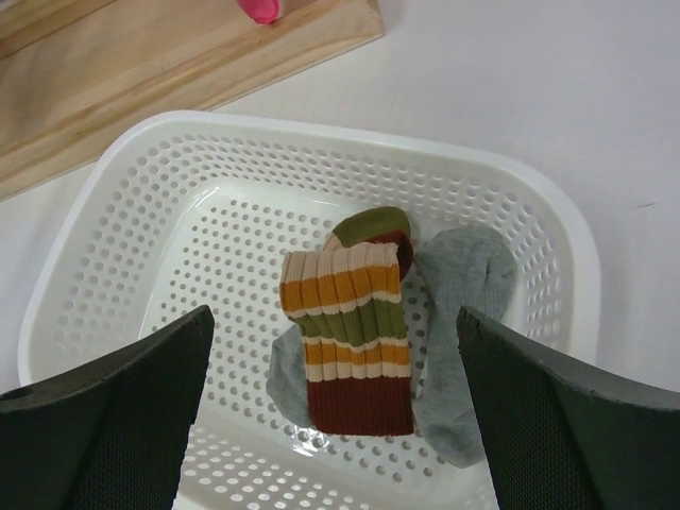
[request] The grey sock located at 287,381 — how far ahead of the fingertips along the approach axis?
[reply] roughly 4.4 centimeters
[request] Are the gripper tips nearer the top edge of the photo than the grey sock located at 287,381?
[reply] yes
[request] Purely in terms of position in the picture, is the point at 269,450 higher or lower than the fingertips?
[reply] lower
